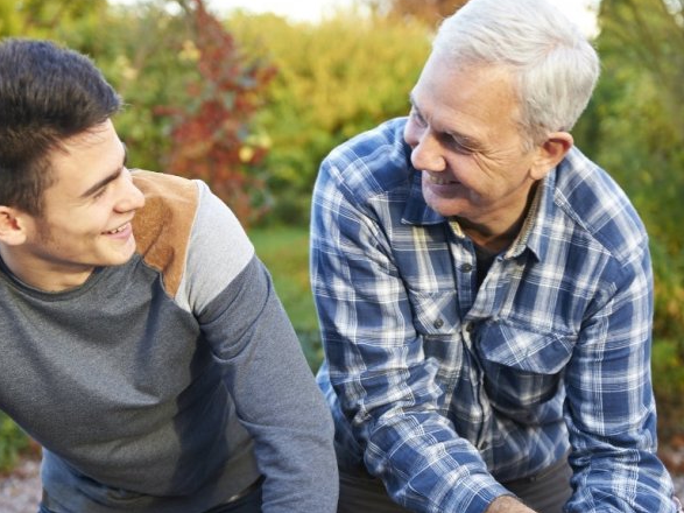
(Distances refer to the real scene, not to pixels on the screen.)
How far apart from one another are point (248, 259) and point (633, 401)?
0.97 metres

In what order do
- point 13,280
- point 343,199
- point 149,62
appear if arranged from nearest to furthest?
1. point 13,280
2. point 343,199
3. point 149,62

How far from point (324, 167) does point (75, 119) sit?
715 millimetres

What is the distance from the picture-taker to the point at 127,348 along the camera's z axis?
212 centimetres

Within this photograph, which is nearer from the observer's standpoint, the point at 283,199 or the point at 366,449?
the point at 366,449

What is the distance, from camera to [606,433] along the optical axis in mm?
2372

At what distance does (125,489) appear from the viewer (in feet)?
7.56

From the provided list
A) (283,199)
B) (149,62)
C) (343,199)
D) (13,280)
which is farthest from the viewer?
(283,199)

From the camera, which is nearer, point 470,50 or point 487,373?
point 470,50

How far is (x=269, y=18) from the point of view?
8956 millimetres

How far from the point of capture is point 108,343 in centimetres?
211

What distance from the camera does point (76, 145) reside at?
1902mm

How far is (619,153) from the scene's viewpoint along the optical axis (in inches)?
197

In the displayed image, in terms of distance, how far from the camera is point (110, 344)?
2108 millimetres

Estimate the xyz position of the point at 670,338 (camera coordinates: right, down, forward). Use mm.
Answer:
(1528, 382, 4709)

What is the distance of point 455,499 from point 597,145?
376 centimetres

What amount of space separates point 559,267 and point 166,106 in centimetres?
352

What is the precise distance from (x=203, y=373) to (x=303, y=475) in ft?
1.25

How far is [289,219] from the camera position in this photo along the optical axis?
27.6 feet

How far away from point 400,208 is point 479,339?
0.38 metres

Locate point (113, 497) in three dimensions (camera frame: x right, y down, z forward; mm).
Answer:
(-522, 550, 2313)

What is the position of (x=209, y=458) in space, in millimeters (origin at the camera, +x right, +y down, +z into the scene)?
(-310, 472, 2362)
